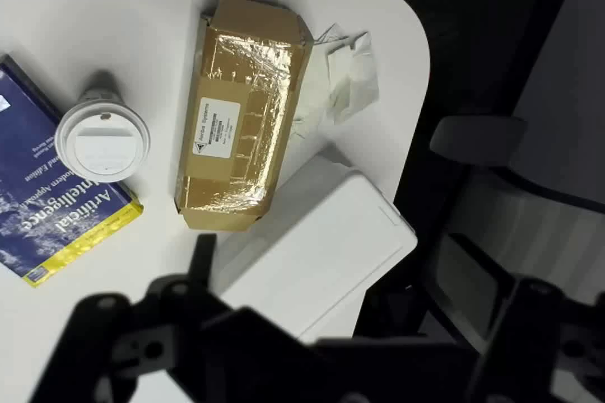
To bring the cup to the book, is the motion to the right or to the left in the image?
left
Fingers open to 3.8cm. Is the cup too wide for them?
yes
